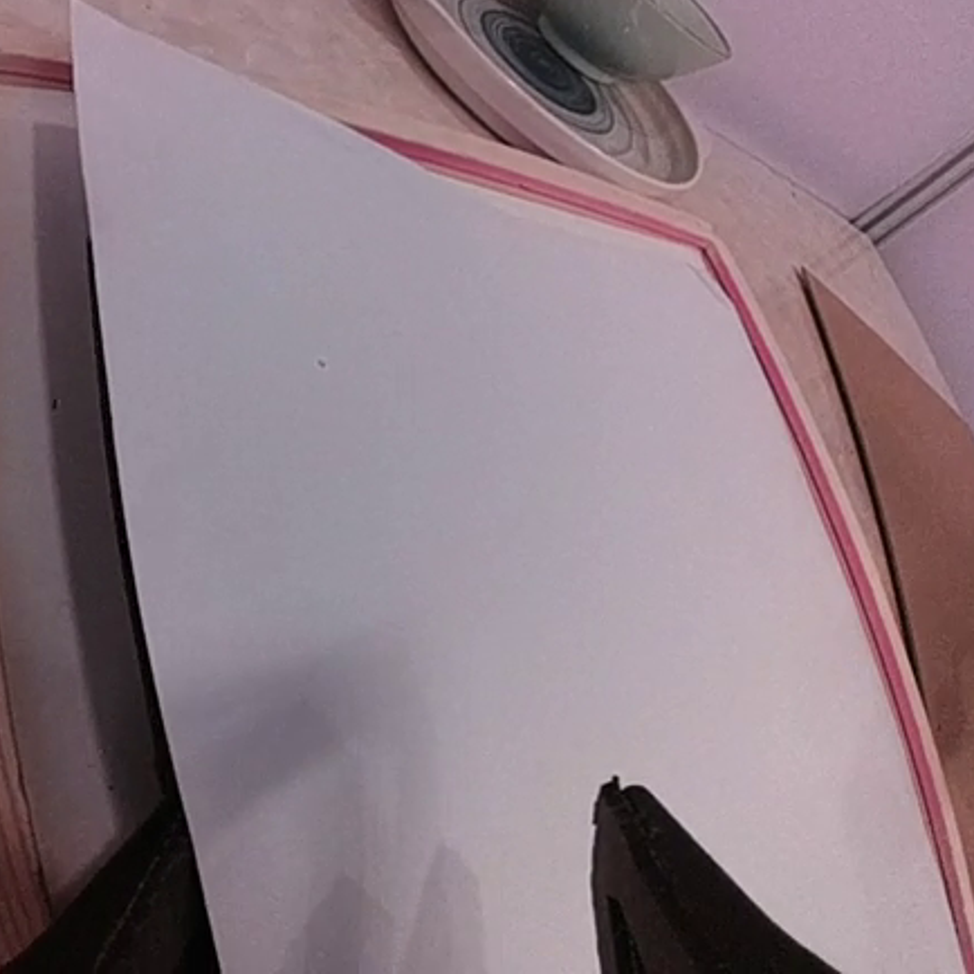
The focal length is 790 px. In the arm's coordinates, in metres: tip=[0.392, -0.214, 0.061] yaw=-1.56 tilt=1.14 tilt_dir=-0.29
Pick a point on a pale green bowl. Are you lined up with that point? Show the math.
Pale green bowl: at (620, 19)
Going straight down, the gripper lands at: (262, 849)
Error right in the picture: about 0.126 m
Error up in the picture: about 0.340 m
Picture right, in the arm's axes = (cos(yaw), sin(yaw)) = (cos(-1.56), sin(-1.56)) = (0.011, -1.000)
Picture up, in the arm's axes = (-sin(yaw), cos(yaw)) = (1.000, 0.011)
Move = error right * picture right + error up * picture up = 0.126 * (0.011, -1.000) + 0.340 * (1.000, 0.011) = (0.341, -0.122) m
New position = tip + move = (0.392, -0.214) + (0.341, -0.122) = (0.733, -0.336) m
Distance to move = sqrt(0.341^2 + (-0.122)^2) = 0.362 m
Lined up (within 0.02 m)? 0.362 >= 0.02, so no
